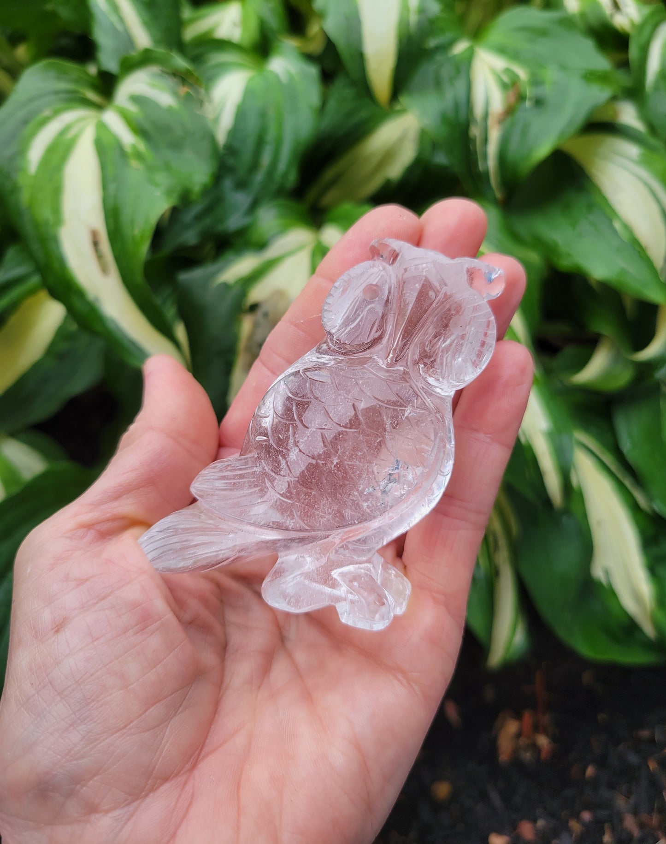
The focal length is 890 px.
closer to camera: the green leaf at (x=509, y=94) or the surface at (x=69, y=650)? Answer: surface at (x=69, y=650)
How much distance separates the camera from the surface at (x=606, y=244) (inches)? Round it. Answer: 15
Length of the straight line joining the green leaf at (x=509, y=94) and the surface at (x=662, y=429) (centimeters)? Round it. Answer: 17
